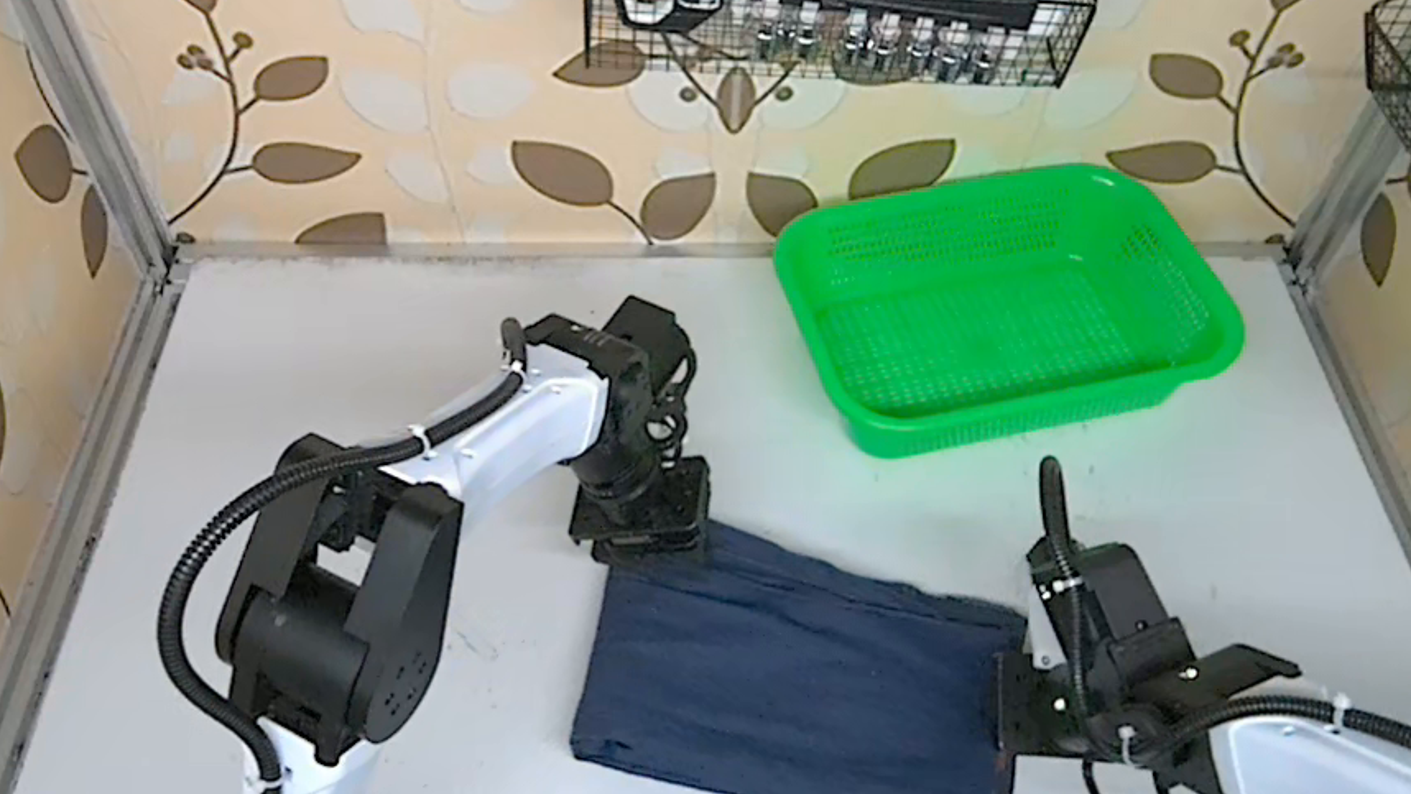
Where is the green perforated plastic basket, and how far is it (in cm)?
(944, 313), 117.4 cm
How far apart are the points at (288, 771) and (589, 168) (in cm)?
72.4
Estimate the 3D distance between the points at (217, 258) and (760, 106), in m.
0.57
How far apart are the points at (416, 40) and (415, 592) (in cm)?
65.8
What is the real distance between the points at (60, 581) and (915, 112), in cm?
87.3
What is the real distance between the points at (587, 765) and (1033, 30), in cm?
62.0
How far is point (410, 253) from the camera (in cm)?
124.1
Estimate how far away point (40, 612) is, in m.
1.03
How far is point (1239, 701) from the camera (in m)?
0.63
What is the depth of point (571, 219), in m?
1.23
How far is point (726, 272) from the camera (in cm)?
122.2
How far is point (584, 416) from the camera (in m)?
0.72
